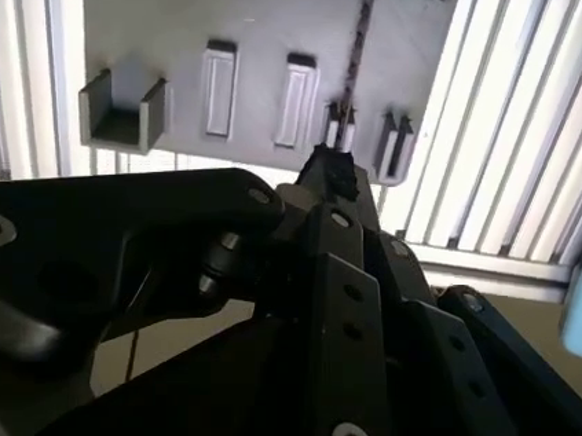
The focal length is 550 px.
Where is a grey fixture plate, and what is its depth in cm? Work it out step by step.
Position in the image: (245, 32)
Endpoints: (85, 30), (446, 30)
Apparent size = 446 − 85 = 361 px
Real size ≈ 20.9 cm
Depth = focal length × real size ÷ apparent size = 550 × 20.9 ÷ 361 = 31.8 cm
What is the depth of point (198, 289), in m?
0.104
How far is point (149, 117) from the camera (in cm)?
30.6
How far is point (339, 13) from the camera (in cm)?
30.8
